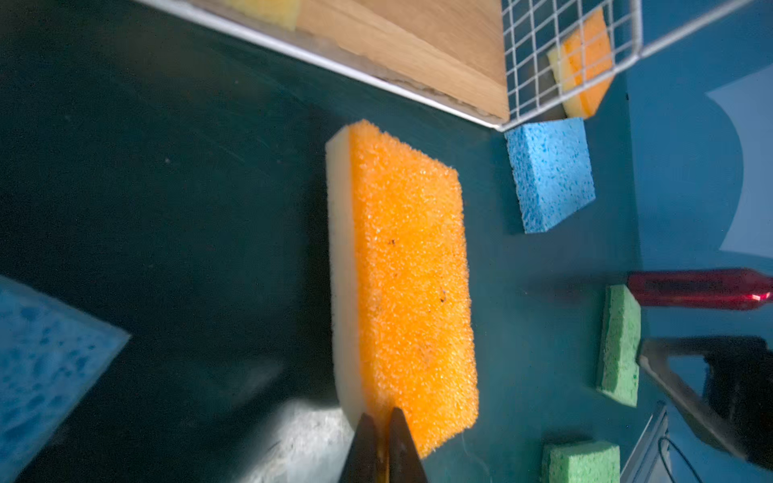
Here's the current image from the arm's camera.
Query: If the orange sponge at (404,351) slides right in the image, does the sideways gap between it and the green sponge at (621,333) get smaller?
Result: yes
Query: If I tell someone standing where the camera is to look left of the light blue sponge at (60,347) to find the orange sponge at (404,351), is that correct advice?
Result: no
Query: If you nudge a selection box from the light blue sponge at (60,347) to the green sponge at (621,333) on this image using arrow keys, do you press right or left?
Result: right
